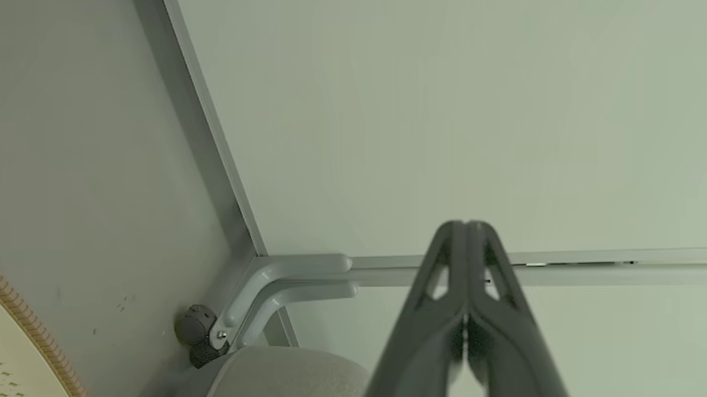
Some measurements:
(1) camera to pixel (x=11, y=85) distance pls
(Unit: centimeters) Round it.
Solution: It's about 60 centimeters away.
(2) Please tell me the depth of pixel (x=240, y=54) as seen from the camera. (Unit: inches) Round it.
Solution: 30 inches, roughly.
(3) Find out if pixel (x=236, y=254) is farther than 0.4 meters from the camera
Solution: Yes
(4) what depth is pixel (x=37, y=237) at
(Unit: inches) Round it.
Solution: Estimated at 25 inches.
